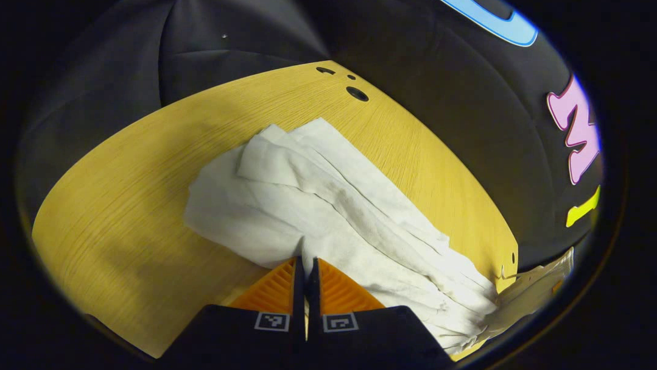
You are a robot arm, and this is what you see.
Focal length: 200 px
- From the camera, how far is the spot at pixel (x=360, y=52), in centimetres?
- 38.2 cm.
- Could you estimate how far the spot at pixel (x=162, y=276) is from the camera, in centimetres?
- 8.7 cm.
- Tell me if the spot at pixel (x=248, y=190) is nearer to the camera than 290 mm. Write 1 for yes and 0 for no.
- 1
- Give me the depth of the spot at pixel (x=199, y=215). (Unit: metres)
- 0.126 m.
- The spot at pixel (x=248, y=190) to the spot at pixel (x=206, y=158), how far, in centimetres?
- 5.7 cm.
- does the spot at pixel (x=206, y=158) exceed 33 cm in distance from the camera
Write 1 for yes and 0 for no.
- 0
